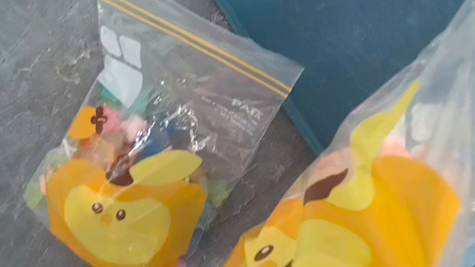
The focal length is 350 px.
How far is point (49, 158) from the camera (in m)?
0.300
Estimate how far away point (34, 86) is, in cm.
33.4
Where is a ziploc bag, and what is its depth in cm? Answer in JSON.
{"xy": [130, 187], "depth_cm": 25.6}
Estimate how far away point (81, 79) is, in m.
0.332
